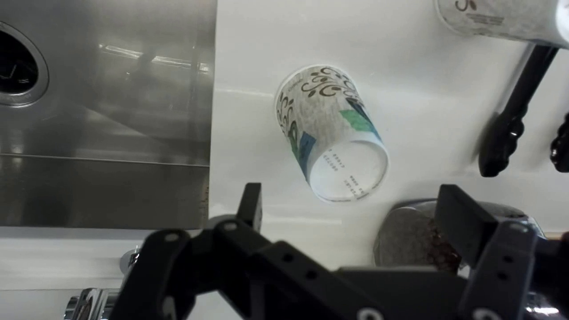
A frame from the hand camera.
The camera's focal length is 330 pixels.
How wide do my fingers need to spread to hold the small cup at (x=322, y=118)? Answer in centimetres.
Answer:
6.5 cm
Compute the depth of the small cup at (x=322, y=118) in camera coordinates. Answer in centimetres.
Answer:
24.4 cm
